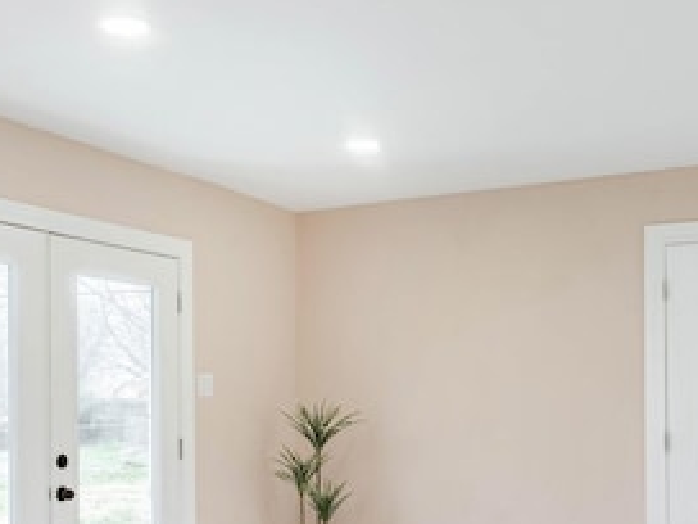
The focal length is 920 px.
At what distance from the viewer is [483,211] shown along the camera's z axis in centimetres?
520

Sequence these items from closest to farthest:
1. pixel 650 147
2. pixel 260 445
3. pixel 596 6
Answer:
pixel 596 6, pixel 650 147, pixel 260 445

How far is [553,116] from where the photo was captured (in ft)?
12.7

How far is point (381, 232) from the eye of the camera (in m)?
5.49

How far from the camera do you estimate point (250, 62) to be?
3.19 meters

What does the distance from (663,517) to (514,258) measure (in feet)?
5.07

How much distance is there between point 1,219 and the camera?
12.1 ft

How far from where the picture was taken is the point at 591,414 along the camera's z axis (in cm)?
478

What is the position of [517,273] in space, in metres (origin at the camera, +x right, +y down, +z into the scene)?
(0.90, 0.07, 5.07)

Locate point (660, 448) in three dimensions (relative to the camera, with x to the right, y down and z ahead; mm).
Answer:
(1553, 937, 4607)

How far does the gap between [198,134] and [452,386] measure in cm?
209

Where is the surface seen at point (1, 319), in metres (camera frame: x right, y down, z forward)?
(-1.41, 0.23, 3.64)

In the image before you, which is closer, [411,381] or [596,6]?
[596,6]

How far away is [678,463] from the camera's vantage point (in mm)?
4580

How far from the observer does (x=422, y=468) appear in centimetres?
518

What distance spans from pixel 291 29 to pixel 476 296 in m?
2.58

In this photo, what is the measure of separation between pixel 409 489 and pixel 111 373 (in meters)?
1.93

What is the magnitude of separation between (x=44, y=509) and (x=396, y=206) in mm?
2698

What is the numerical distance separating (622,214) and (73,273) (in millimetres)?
2762

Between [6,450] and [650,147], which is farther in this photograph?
[650,147]

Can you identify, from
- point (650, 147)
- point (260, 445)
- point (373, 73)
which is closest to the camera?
point (373, 73)

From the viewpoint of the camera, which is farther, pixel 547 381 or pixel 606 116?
pixel 547 381

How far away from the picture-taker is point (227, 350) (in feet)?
16.4
